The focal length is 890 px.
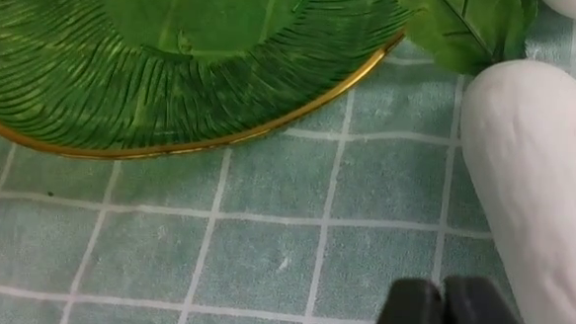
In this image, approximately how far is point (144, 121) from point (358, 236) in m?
0.111

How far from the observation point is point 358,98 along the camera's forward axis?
38.8 cm

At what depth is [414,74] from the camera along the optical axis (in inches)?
15.21

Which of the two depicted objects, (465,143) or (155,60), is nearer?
(465,143)

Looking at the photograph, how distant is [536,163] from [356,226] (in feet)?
0.289

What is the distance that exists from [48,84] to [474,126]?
8.06 inches

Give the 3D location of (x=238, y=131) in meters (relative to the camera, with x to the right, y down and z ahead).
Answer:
(-0.020, -0.013, 0.380)

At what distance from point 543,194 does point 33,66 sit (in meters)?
0.251

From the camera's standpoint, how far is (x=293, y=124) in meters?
0.390

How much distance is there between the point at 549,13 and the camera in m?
0.385

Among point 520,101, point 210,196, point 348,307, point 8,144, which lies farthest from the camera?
point 8,144

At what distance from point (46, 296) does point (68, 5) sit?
0.494 ft

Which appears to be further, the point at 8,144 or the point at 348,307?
the point at 8,144

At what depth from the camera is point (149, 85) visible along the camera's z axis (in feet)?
1.361

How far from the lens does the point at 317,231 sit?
1.190 feet

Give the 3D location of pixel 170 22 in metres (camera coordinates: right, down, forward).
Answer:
(-0.055, -0.066, 0.430)

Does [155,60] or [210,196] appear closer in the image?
[210,196]

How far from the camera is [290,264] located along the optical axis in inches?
14.16

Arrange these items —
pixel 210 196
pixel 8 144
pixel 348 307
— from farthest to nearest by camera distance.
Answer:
pixel 8 144
pixel 210 196
pixel 348 307

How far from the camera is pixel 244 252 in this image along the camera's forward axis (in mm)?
367

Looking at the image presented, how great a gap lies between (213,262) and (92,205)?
2.42 inches

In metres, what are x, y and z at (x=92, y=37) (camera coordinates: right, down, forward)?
(-0.091, -0.059, 0.437)

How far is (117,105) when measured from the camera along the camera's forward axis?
0.411m
